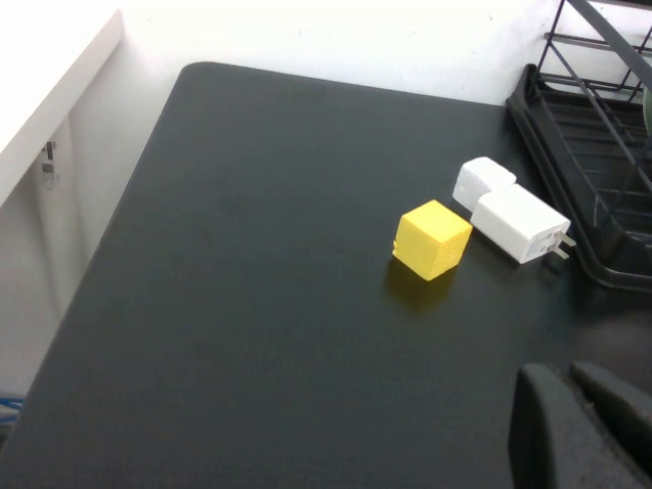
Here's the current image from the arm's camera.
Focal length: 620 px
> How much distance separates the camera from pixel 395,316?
It's about 15.9 inches away.
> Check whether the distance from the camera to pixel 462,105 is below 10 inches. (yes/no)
No.
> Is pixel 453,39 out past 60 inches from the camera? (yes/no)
No.
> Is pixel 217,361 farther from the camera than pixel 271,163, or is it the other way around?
Pixel 271,163 is the farther one.
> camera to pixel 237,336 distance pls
Approximately 14.6 inches.
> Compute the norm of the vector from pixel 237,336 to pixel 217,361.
0.9 inches or so.
